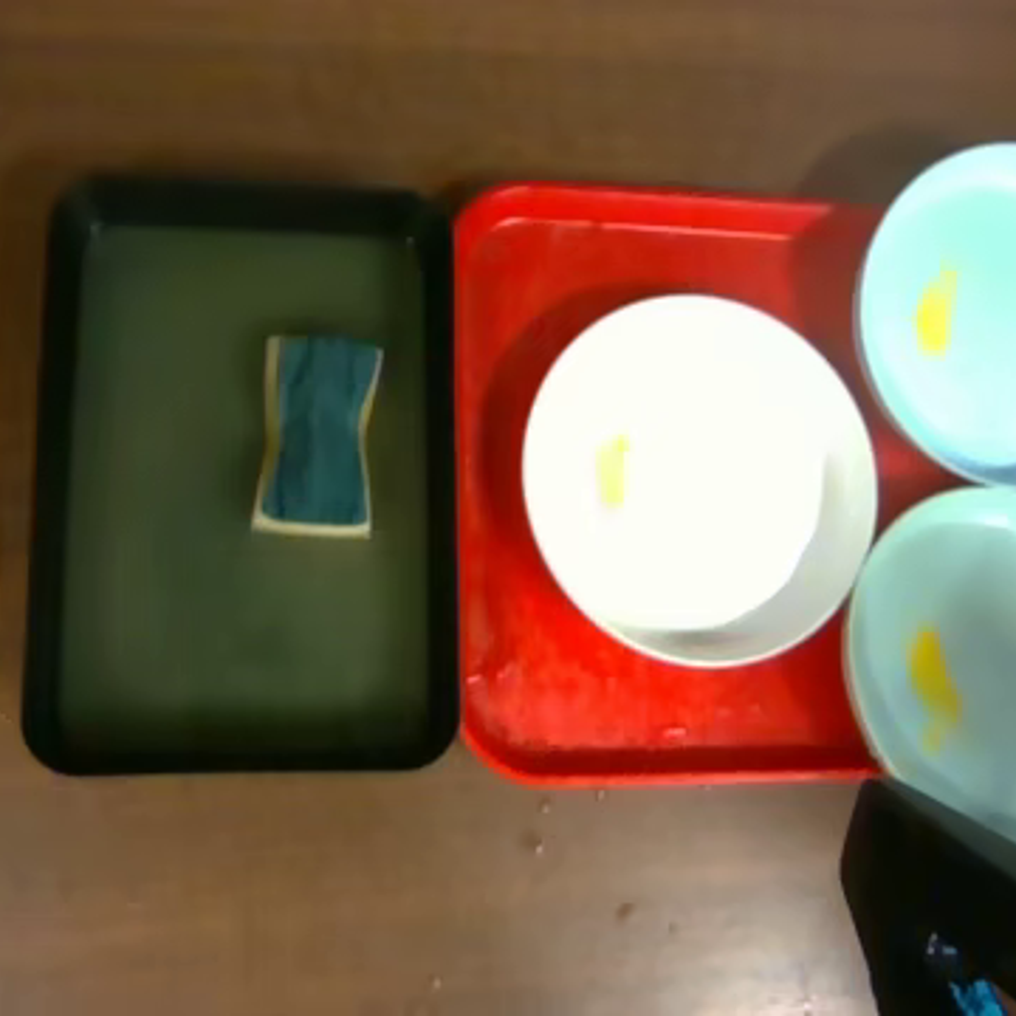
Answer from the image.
The breadth of the sponge is about four centimetres.
The dark green tray is roughly nineteen centimetres across.
From the dark green tray at (238,650) to the sponge at (314,498) it is eight centimetres.
When sizing up the sponge and the dark green tray, the larger one is the dark green tray.
